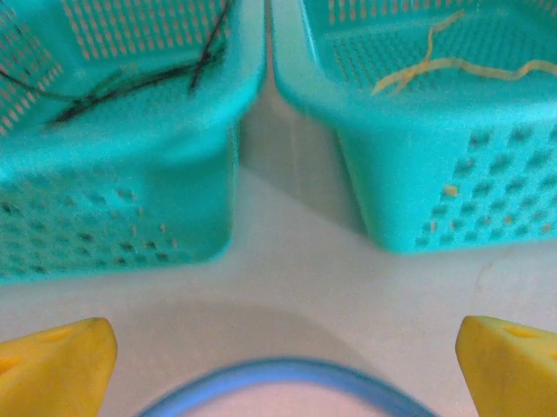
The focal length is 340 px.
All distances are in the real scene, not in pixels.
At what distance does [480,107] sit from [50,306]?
20.6 centimetres

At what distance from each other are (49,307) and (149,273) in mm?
54

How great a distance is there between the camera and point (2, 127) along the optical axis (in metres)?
0.28

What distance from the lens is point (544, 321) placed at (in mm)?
138

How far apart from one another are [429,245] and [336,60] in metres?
0.22

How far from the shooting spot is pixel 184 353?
0.491 feet

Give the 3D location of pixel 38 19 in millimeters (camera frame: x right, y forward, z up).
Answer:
(-241, 340, 189)

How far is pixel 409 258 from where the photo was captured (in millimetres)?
166

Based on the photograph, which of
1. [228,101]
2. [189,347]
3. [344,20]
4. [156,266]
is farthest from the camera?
[344,20]

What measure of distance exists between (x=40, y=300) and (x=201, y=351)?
0.324ft

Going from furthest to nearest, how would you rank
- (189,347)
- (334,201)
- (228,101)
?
(334,201) → (189,347) → (228,101)

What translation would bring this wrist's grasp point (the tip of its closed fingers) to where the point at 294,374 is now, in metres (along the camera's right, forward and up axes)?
(0.005, 0.042, -0.032)

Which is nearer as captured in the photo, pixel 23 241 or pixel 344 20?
pixel 23 241

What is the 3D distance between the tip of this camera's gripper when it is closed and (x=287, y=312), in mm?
64

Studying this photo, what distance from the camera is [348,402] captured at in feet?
0.42

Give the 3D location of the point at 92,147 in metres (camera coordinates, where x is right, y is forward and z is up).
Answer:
(-0.044, 0.080, 0.014)

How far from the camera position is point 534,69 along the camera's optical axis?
257 millimetres

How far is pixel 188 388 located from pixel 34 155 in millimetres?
103

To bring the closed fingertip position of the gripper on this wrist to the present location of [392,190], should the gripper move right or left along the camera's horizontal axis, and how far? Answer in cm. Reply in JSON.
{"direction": "right", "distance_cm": 3.7}

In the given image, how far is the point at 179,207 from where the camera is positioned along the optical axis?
118mm

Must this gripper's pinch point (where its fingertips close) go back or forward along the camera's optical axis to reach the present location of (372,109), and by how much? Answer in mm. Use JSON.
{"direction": "back", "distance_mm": 20}

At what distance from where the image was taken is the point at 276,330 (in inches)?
5.94

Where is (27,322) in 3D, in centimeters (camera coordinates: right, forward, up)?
(-12.7, 17.2, -5.8)

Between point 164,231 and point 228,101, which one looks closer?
point 228,101

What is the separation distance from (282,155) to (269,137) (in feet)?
0.08

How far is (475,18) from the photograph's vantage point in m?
0.33

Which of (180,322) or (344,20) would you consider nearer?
(180,322)
